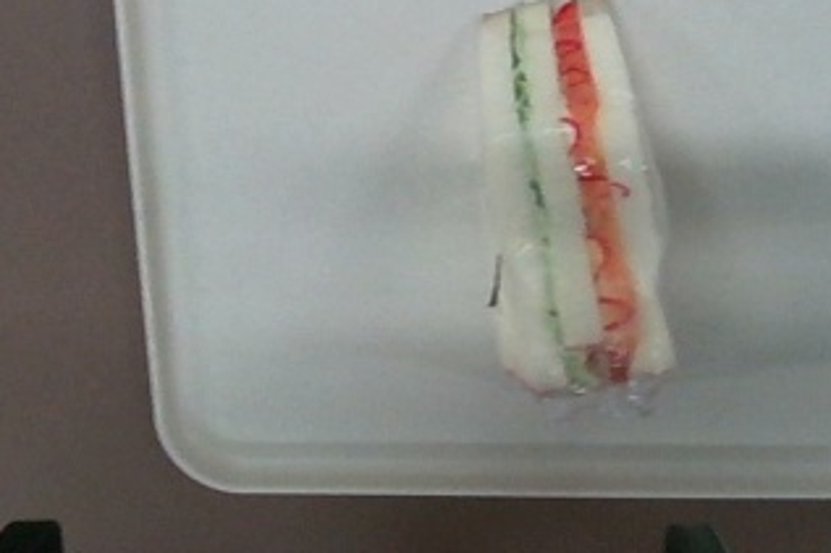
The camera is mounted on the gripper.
To slide the sandwich to the horizontal centre of the photo, which way should it move, right or left?
=> left
For a grab at the centre of this view, which way should the robot correct to get the sandwich, right or left?
=> right
